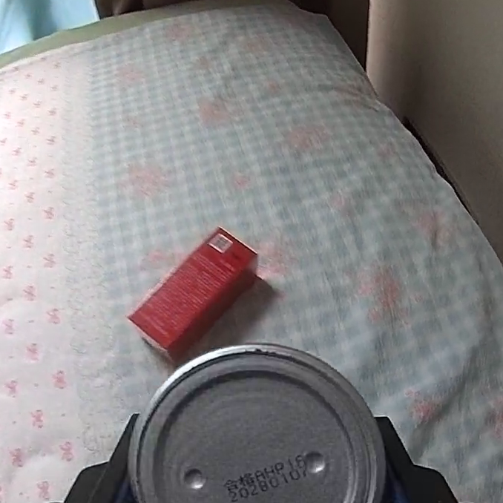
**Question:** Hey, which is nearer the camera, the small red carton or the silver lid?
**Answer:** silver lid

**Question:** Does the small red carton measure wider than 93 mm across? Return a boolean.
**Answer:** false

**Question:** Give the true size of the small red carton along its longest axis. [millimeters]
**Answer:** 105

